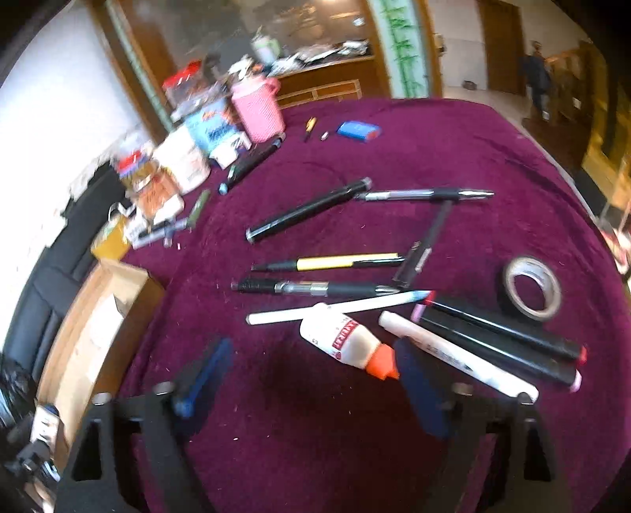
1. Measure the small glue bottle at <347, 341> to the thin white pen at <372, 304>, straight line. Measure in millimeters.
44 mm.
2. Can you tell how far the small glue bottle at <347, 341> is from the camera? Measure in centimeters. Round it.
15 cm.
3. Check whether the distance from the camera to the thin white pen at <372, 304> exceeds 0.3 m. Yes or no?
No.
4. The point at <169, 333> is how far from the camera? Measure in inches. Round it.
9 in.
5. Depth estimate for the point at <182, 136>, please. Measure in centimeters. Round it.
36 cm.
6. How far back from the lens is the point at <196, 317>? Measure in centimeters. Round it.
22 cm.
